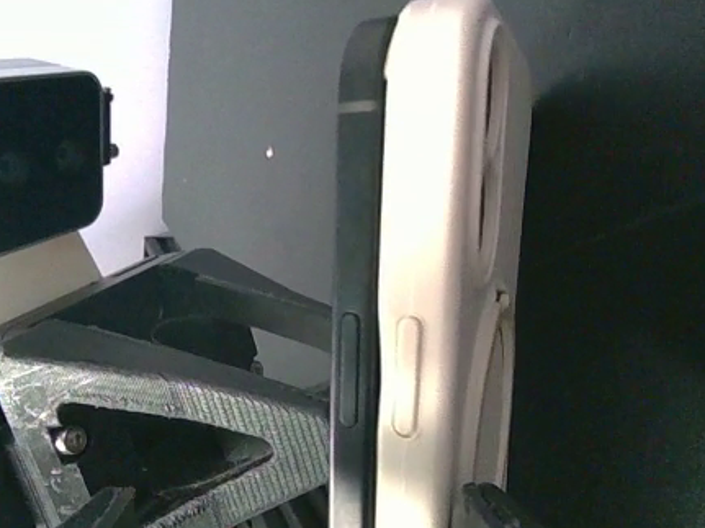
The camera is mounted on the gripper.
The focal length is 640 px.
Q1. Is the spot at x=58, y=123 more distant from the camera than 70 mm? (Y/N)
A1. Y

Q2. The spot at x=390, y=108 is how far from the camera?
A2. Approx. 95 mm

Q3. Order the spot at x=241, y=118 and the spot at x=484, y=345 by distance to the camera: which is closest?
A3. The spot at x=484, y=345

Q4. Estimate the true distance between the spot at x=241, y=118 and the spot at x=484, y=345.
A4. Approx. 276 mm

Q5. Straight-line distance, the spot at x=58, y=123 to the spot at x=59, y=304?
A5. Approx. 48 mm

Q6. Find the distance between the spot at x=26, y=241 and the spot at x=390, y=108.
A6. Approx. 106 mm

